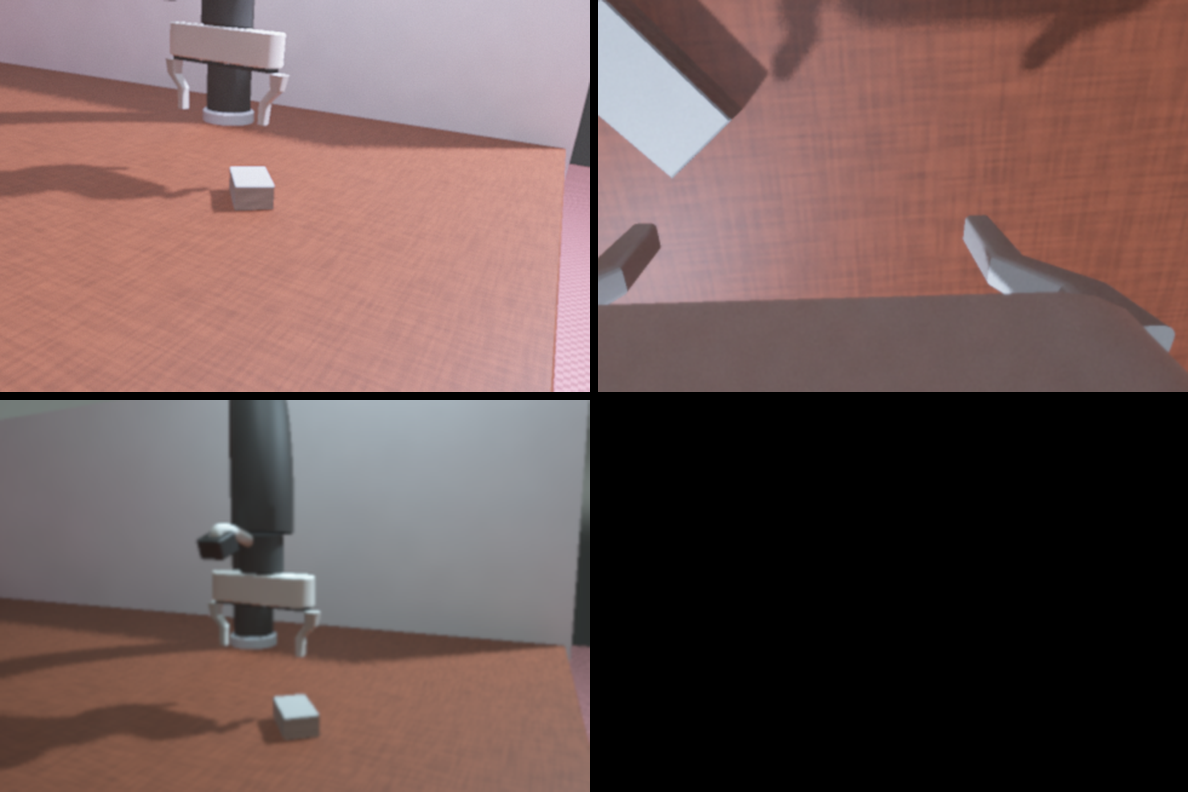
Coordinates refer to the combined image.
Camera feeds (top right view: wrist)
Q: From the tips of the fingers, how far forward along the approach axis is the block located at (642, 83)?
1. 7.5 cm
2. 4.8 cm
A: 2
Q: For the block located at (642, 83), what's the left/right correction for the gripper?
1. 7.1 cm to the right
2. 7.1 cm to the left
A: 2
